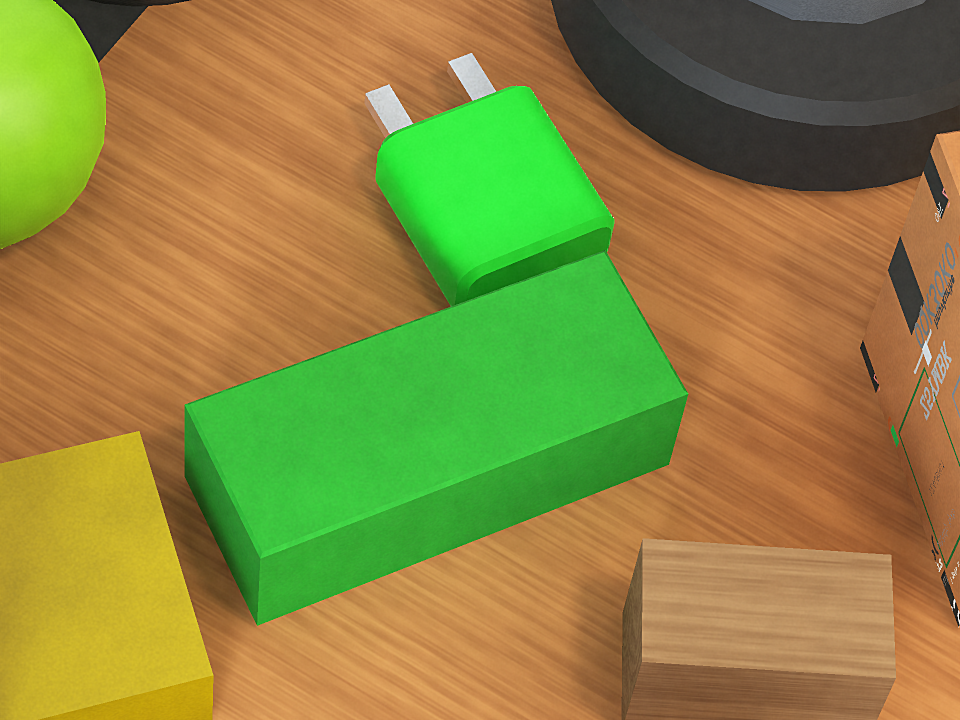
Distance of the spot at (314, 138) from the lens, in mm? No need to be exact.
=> around 751 mm
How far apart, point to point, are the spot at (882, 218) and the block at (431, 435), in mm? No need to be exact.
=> around 141 mm
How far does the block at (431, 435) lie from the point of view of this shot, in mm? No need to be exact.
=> around 674 mm
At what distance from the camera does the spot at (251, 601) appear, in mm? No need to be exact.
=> around 680 mm
